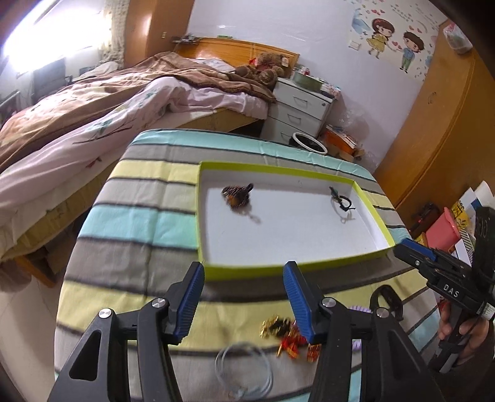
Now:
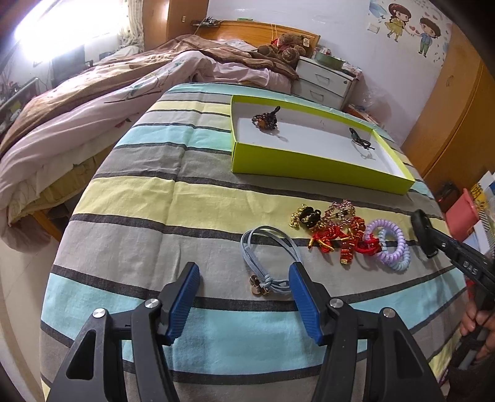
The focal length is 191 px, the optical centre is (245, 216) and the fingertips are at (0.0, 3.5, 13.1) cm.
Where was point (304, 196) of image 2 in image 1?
[276, 299]
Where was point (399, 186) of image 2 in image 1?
[378, 255]
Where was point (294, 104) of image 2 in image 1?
[271, 166]
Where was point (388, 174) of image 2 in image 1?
[367, 254]
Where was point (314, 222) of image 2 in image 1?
[283, 333]
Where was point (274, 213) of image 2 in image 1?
[245, 325]
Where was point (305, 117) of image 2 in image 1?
[281, 179]
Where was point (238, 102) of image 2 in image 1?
[208, 169]
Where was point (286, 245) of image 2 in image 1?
[256, 355]
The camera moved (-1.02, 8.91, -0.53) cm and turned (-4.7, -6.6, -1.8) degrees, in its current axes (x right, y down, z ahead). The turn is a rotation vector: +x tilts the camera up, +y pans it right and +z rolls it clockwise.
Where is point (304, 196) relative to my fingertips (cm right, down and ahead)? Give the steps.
Match in image 1: (276, 299)
Lens distortion: too large to triangulate
Depth by eye ≈ 18.1 cm
Right of the camera ≈ 5.8 cm
Down from the camera ≈ -2.0 cm
From the fingertips = (right, down, depth) − fingertips = (5.8, -2.0, 18.1) − (0.0, 3.5, 13.1) = (5.8, -5.5, 5.0) cm
Is that point where the fingertips would close? no
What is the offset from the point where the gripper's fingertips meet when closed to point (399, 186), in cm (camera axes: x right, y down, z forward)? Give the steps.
Match in image 1: (378, 255)
Lens distortion: too large to triangulate
Depth by eye ≈ 20.9 cm
Right of the camera ≈ 22.5 cm
Down from the camera ≈ -4.4 cm
From the fingertips = (right, down, depth) − fingertips = (22.5, -4.4, 20.9) − (0.0, 3.5, 13.1) = (22.5, -7.9, 7.8) cm
Is that point where the fingertips would close? no
